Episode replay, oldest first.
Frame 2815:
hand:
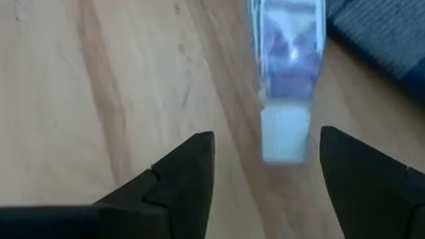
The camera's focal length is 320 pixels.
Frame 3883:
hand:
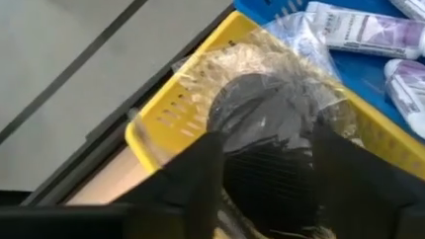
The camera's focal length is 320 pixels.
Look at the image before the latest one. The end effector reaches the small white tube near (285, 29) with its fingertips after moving 0.01 m right, 0.03 m up and 0.01 m forward.
